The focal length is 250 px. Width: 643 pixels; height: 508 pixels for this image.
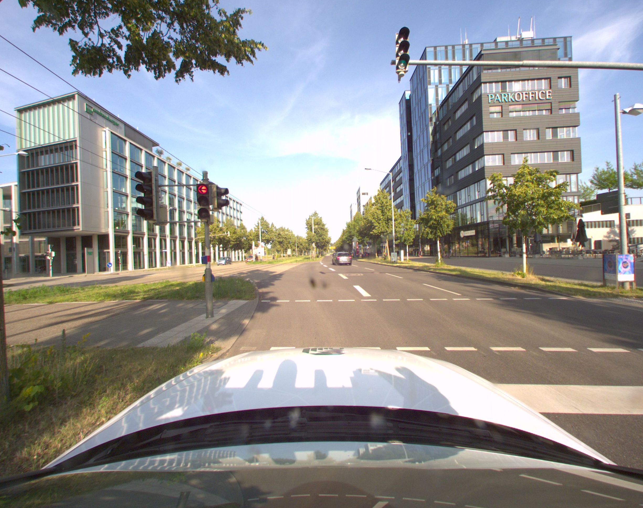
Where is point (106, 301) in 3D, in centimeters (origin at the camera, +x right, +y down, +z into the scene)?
(-724, 156, 855)

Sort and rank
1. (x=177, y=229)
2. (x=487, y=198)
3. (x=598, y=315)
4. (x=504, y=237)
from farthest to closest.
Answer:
1. (x=177, y=229)
2. (x=504, y=237)
3. (x=487, y=198)
4. (x=598, y=315)

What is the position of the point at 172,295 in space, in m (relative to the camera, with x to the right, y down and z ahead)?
(-5.39, 1.49, 9.17)

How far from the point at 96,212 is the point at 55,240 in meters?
16.5

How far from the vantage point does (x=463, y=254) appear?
42.7 meters

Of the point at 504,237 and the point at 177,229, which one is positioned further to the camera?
the point at 177,229

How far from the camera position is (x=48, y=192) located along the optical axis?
42822 millimetres

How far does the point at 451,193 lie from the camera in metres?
44.9

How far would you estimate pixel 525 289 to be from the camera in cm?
961

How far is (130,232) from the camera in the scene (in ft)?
157

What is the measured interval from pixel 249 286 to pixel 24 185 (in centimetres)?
6005

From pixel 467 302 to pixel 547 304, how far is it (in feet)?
6.23

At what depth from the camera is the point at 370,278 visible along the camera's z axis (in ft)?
46.5

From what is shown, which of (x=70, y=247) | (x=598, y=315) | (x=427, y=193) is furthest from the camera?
(x=70, y=247)

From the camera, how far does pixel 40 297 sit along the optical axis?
9.82m

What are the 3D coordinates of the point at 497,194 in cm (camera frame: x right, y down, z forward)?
(838, -277, 1211)

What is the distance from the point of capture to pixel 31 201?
139 feet

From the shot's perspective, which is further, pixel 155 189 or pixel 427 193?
pixel 427 193

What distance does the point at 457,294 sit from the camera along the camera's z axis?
28.6 feet

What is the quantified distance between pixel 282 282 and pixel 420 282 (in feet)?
22.4

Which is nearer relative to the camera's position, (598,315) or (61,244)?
(598,315)

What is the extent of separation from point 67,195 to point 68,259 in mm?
16685

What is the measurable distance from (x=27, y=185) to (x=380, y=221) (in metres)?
60.5
